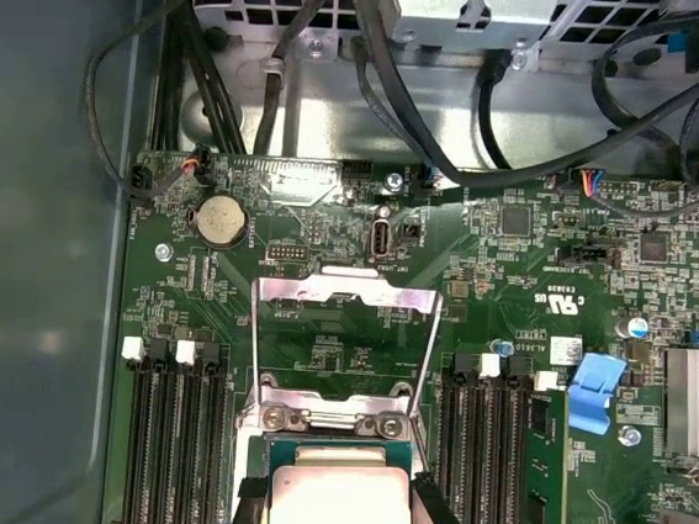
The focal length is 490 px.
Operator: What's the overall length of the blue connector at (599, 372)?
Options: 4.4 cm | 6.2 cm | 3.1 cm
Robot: 3.1 cm
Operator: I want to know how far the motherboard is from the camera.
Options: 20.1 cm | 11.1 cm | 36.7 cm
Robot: 20.1 cm
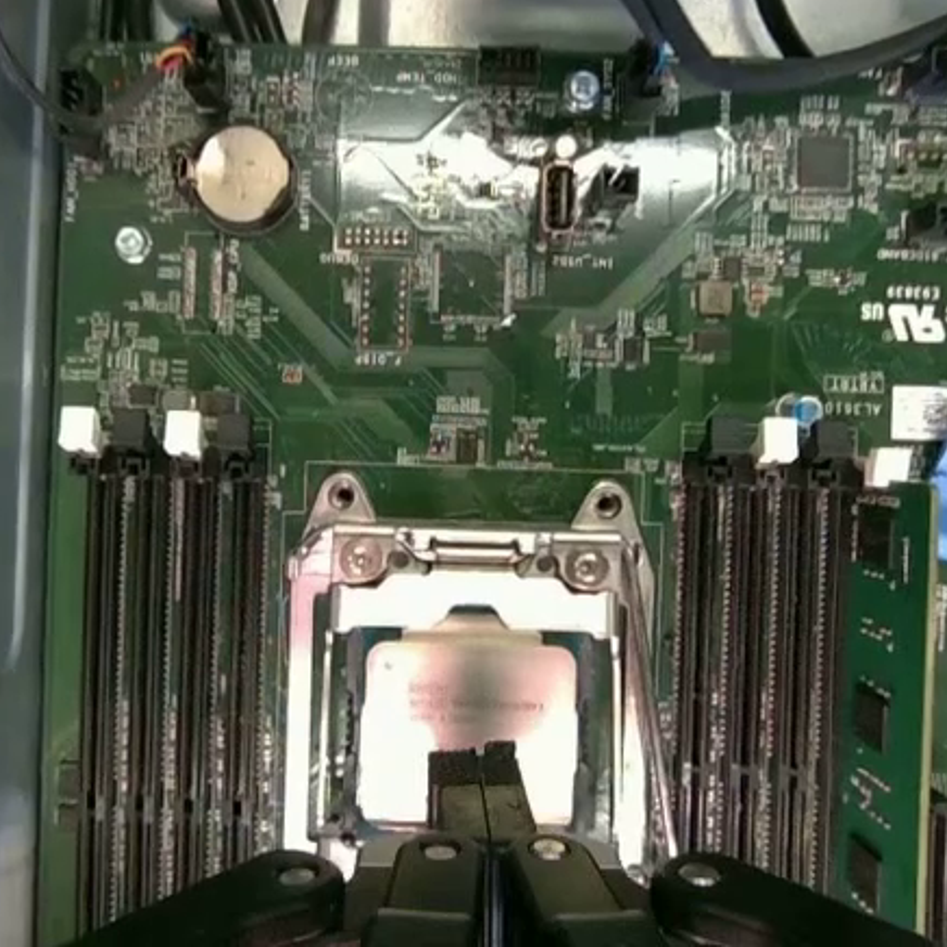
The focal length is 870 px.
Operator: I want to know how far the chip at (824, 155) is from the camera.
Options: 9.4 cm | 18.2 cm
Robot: 18.2 cm
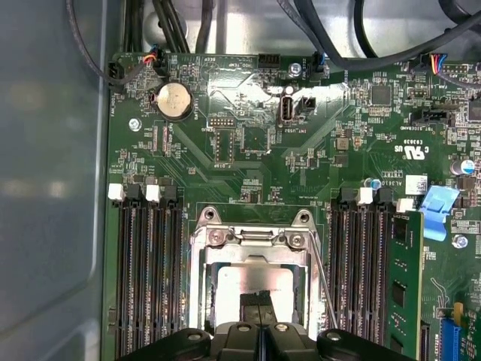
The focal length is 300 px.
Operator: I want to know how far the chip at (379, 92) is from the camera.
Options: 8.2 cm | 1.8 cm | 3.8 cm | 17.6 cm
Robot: 17.6 cm
